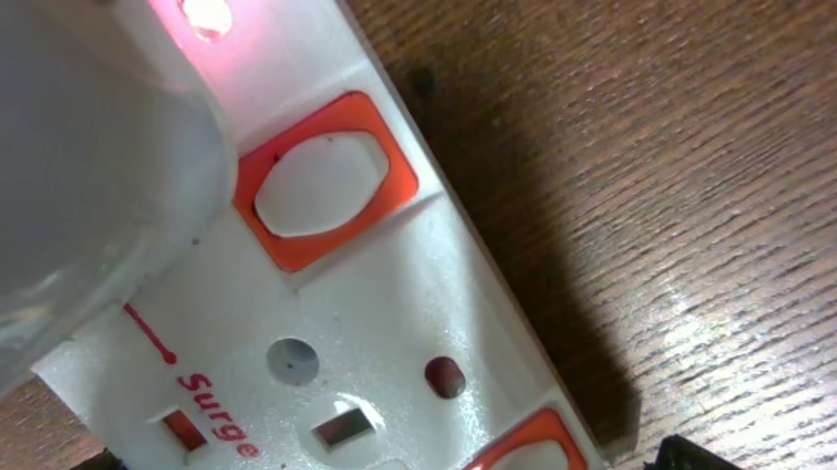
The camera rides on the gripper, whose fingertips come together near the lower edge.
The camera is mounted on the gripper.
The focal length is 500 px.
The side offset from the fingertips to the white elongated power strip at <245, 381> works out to 2.4 cm to the left.
